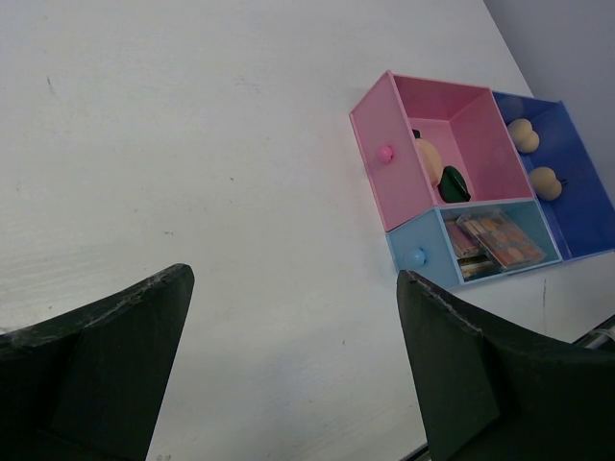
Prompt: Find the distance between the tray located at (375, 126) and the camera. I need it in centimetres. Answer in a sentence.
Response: The distance between the lens and the tray located at (375, 126) is 40.2cm.

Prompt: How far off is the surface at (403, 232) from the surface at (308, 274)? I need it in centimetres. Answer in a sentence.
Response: The segment joining the surface at (308, 274) and the surface at (403, 232) has a length of 10.8cm.

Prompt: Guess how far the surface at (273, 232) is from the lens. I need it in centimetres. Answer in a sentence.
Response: From where the picture was taken, the surface at (273, 232) is about 34.4cm away.

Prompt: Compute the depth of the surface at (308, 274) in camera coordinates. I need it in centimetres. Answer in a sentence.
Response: The surface at (308, 274) sits 34.6cm from the camera.

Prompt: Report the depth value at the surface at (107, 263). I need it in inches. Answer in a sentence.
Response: The estimated depth of the surface at (107, 263) from the camera is 10.8in.

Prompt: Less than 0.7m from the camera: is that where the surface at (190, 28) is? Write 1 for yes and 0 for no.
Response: 1

